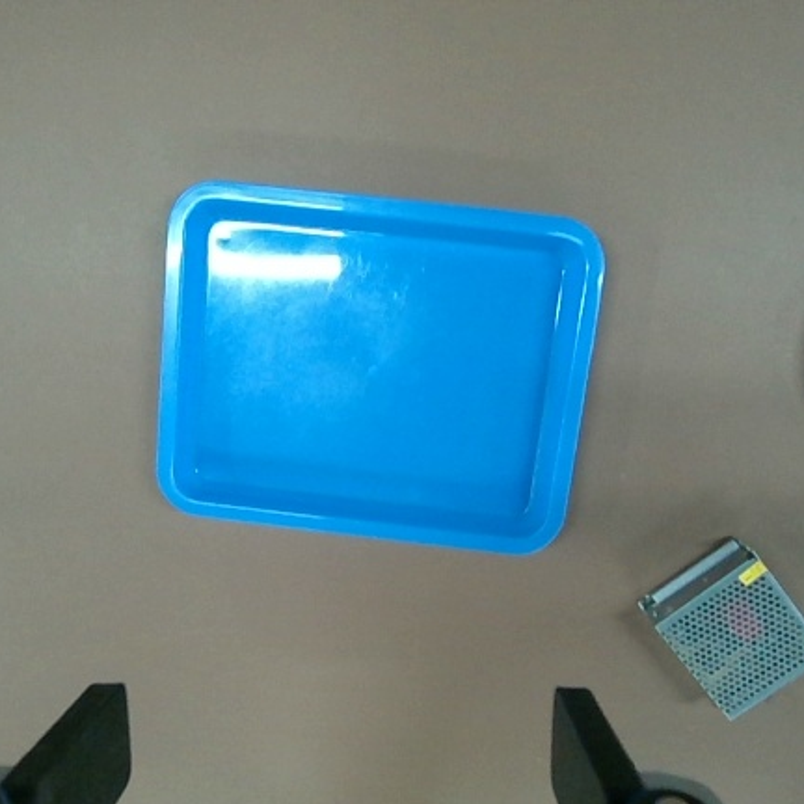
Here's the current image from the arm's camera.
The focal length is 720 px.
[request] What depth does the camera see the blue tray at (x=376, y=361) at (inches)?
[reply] Close to 23.2 in.
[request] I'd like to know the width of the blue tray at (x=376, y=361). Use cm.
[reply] Maybe 33.1 cm.
